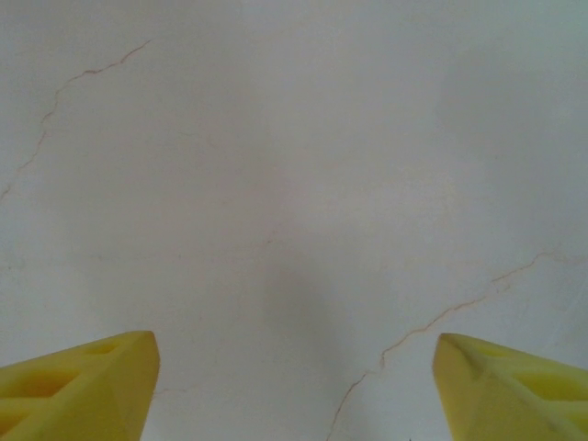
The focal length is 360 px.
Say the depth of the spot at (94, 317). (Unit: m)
About 0.225 m.
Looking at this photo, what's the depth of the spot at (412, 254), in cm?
20.6 cm, roughly.
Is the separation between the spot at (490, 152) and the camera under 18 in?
yes
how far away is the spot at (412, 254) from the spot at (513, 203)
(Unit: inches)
It comes to 2.5 in.
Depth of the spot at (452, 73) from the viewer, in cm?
Looks like 21.0 cm.
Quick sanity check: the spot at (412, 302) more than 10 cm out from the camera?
yes
